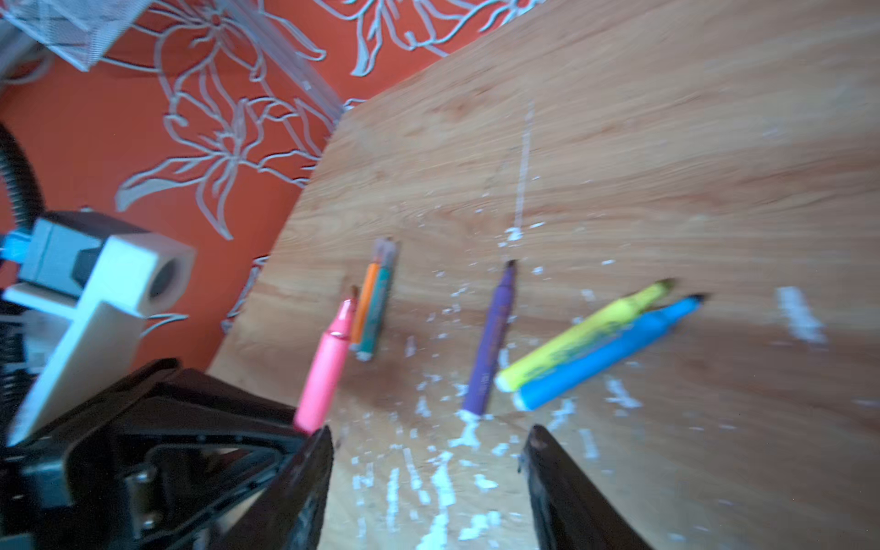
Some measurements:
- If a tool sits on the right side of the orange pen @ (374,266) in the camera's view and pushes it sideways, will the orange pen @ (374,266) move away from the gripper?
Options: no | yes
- yes
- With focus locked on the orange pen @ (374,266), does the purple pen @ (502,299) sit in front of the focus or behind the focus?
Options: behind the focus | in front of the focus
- in front of the focus
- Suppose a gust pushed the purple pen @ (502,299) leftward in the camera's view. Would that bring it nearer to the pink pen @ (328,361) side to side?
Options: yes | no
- yes
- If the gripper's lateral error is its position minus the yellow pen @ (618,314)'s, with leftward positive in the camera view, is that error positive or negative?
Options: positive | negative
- positive
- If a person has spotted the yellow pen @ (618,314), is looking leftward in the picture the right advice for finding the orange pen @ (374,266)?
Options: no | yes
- yes
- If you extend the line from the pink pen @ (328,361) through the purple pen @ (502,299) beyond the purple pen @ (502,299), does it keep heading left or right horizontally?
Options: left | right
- right
